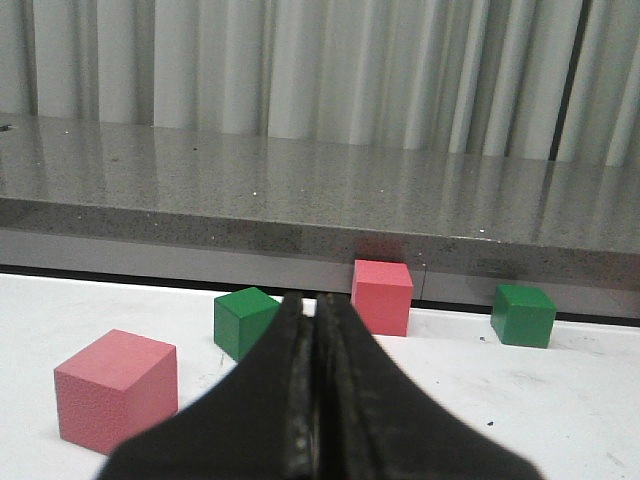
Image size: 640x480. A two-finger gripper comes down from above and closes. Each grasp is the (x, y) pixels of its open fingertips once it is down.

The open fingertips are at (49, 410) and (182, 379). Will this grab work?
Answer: Yes

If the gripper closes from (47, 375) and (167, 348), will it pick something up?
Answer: No

